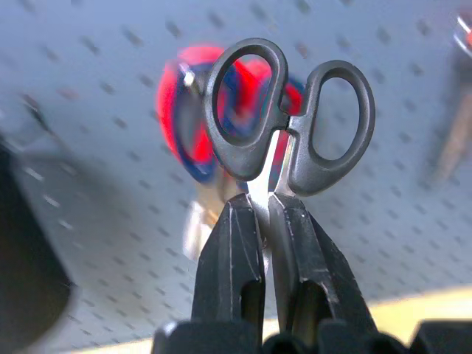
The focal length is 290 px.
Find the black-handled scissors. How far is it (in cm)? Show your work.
Position in the image: (310, 173)
Edge pixels: (204, 96), (368, 141)
Span in the image = √((368 - 204)² + (141 - 96)²) = 170 px
Real span ≈ 6.0 cm
Distance = focal length × real span / span in the image = 290 × 6.0 / 170 = 10.2 cm
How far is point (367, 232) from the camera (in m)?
0.258
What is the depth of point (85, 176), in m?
0.205
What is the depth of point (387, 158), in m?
0.217
